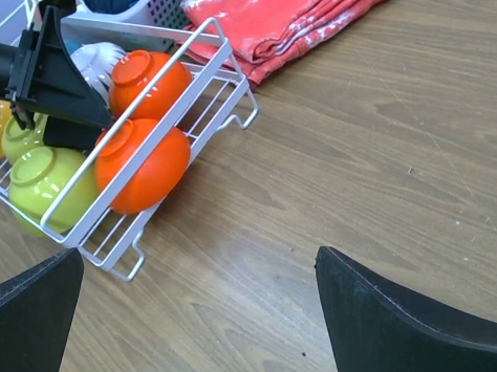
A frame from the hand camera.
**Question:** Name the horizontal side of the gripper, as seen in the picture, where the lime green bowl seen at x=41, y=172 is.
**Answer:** Left.

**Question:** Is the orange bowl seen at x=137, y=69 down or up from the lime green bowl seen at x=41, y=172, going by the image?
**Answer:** Up.

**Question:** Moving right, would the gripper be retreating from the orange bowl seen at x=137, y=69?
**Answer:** Yes.

